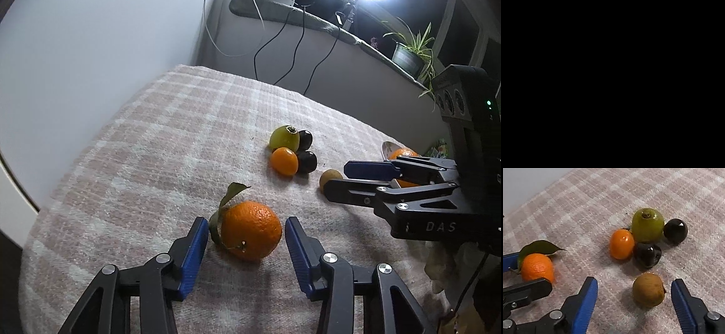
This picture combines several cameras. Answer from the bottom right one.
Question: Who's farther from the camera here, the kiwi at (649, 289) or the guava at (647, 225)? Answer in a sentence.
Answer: The farther one is the guava.

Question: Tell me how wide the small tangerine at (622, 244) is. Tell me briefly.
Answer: Approximately 2.3 centimeters.

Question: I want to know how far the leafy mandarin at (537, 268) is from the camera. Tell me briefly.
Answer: 13.7 centimeters.

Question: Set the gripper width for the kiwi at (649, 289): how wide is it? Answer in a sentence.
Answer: I'd put it at 2.6 centimeters.

